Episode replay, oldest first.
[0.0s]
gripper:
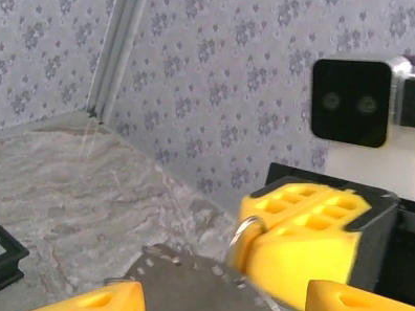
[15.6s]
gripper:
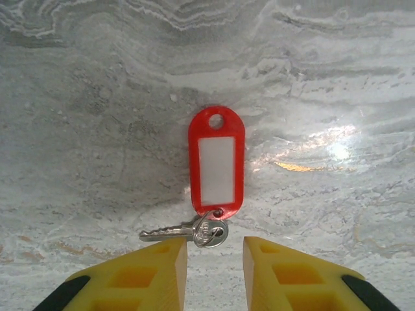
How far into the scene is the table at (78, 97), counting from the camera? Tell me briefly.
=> I'd estimate 89 mm.
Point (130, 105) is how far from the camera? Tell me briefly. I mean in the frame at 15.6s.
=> About 93 mm.
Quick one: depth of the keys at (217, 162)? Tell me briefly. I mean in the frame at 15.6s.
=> It's 105 mm away.
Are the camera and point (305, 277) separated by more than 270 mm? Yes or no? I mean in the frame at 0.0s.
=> no
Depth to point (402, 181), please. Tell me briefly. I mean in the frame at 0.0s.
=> 198 mm from the camera.
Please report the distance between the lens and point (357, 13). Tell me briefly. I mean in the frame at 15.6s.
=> Close to 90 mm.
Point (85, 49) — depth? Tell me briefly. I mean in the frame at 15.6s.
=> I'd estimate 84 mm.
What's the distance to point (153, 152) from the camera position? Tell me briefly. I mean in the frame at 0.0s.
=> Around 921 mm.
